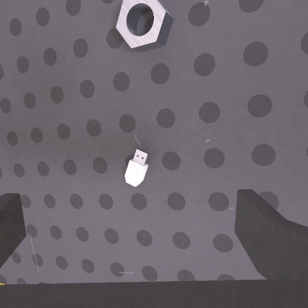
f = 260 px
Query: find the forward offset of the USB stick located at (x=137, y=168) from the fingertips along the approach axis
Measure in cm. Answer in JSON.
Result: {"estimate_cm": 11.7}
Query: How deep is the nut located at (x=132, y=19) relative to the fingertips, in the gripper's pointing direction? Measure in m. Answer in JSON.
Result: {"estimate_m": 0.128}
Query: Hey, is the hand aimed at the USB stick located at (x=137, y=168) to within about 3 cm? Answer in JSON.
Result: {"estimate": true}
